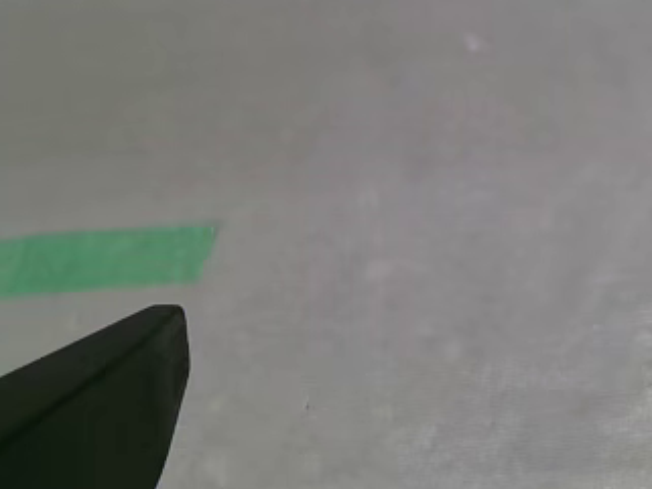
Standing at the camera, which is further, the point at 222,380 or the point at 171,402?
the point at 222,380

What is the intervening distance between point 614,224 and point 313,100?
10.7 centimetres

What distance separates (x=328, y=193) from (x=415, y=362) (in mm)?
61

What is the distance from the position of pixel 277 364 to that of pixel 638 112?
144 millimetres

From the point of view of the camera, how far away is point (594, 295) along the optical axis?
24.5 centimetres

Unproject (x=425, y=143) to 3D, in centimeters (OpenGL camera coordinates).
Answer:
(3.3, 3.3, -25.5)

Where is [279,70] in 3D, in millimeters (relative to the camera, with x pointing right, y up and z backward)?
(-15, 59, -263)

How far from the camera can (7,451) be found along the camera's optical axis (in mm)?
70

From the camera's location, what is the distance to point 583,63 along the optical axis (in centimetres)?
25.2

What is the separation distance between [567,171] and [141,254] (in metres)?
0.14

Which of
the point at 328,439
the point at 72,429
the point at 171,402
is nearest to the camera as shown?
the point at 72,429

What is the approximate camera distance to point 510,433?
9.59 inches

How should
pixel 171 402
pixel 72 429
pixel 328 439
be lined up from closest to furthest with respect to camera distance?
pixel 72 429
pixel 171 402
pixel 328 439

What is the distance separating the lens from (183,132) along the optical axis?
264 mm

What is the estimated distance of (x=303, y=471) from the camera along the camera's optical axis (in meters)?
0.25

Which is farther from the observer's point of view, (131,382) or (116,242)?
(116,242)

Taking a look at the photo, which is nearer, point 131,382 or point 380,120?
point 131,382

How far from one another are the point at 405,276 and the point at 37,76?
0.14m

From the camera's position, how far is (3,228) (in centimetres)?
26.8

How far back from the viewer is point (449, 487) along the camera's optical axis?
244 mm

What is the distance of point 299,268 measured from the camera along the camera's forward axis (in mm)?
256

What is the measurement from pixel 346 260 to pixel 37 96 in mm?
118

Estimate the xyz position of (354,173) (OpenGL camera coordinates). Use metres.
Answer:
(0.010, 0.023, -0.257)
